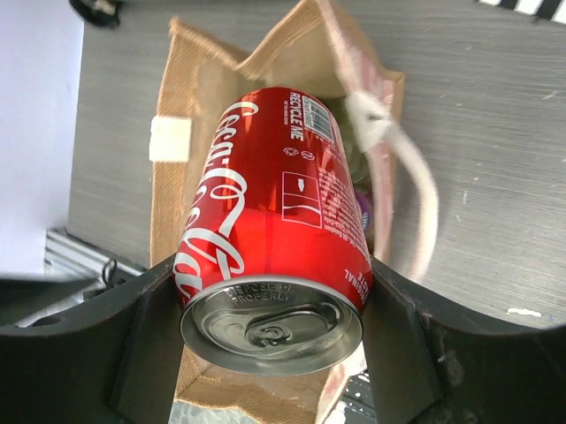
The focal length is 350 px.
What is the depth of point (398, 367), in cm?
9.2
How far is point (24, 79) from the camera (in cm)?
62.5
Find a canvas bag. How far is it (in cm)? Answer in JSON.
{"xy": [209, 72], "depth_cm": 30.0}
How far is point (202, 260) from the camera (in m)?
0.098
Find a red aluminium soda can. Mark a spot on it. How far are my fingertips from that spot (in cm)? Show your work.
Where the fingertips would meet: pixel (273, 257), depth ≈ 14.9 cm
Red aluminium soda can: pixel (271, 269), depth ≈ 8.9 cm
Forward = object depth - fingertip depth = 8.9 - 14.9 = -6.0 cm
Right of the fingertips ≈ 0.1 cm
Down from the fingertips ≈ -0.4 cm
Straight-line distance = sqrt(forward^2 + right^2 + down^2) = sqrt((-6.0)^2 + 0.1^2 + (-0.4)^2) = 6.0 cm
